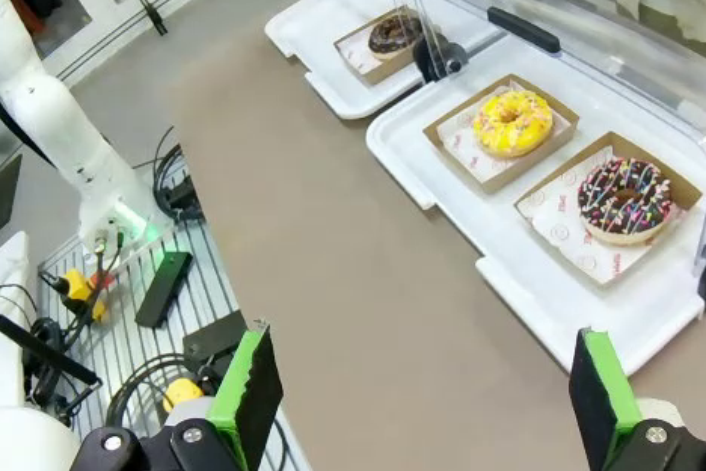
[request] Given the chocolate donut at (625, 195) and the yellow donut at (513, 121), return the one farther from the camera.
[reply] The yellow donut
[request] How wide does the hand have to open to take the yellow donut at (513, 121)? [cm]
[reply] Roughly 9.0 centimetres
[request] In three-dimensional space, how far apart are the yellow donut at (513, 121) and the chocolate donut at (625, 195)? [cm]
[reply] Roughly 17.7 centimetres
